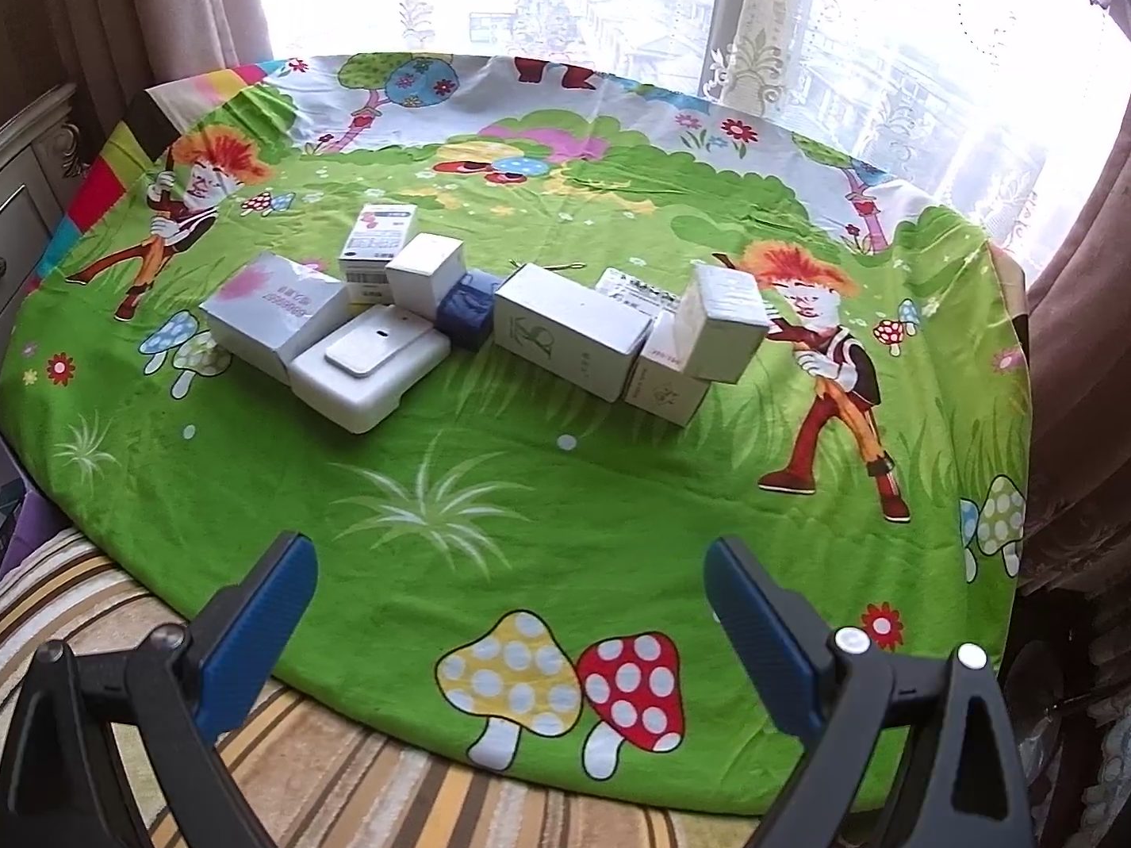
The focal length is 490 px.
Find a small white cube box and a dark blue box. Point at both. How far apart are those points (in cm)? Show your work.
Small white cube box: pixel (424, 264), depth ≈ 27.5 cm
Dark blue box: pixel (465, 311), depth ≈ 28.5 cm
Gap in the image plane ≈ 3.6 cm
Depth gap = 28.5 - 27.5 = 1.0 cm
Straight-line distance = √(gap in the image plane² + depth gap²) = √(3.6² + 1.0²) = 3.7 cm
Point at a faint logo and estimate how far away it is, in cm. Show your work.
Location: (530, 332)
Edge pixels: (510, 324), (553, 346)
Size in the image = √((553 - 510)² + (346 - 324)²) = 48 px
True size ≈ 2.8 cm
Depth = focal length · true size / size in the image = 490 · 2.8 / 48 = 28.6 cm
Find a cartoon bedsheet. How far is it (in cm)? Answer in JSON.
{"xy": [504, 474], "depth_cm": 24.8}
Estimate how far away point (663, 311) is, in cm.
28.6
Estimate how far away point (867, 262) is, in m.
0.369
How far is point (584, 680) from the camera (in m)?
0.189
